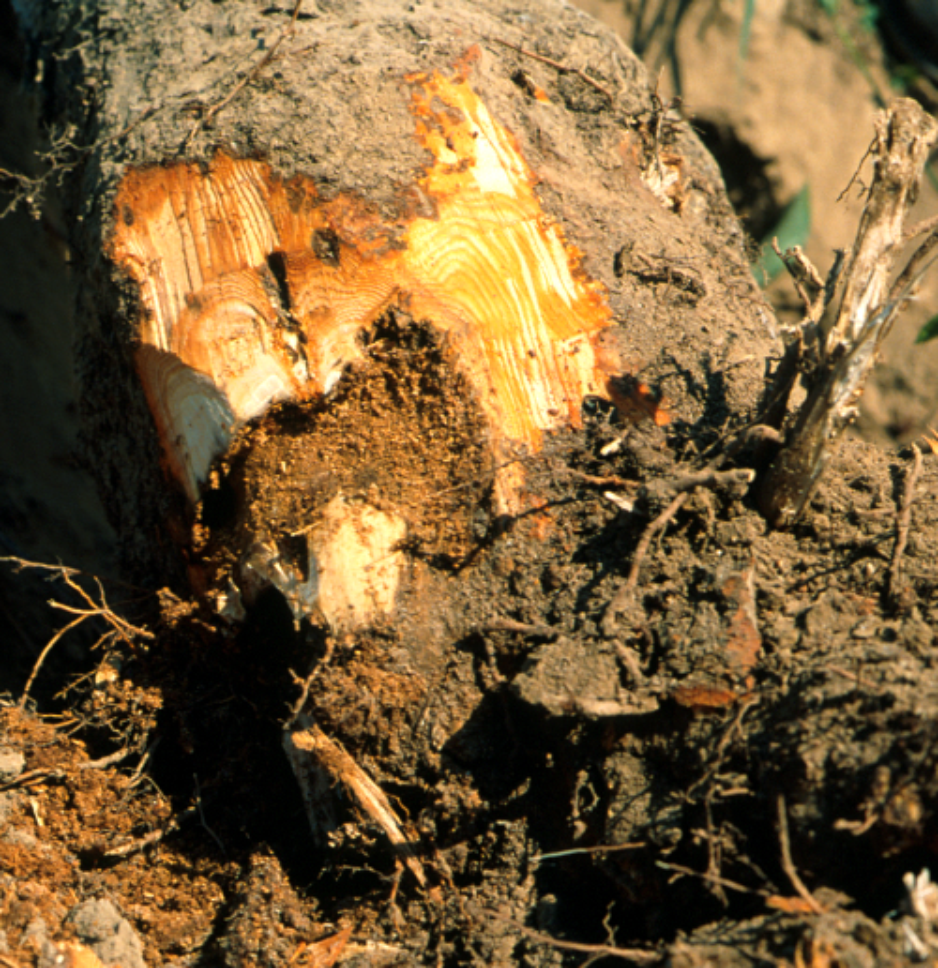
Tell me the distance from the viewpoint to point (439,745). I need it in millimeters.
Around 497 mm.
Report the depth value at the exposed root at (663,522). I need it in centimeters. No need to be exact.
About 48 cm from the camera.
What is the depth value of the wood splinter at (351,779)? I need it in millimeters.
501 mm.
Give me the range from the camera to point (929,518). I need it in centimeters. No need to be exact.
49 cm.
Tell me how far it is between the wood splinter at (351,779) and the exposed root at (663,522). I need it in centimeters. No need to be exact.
Estimated: 17 cm.
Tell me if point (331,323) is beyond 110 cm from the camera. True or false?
False
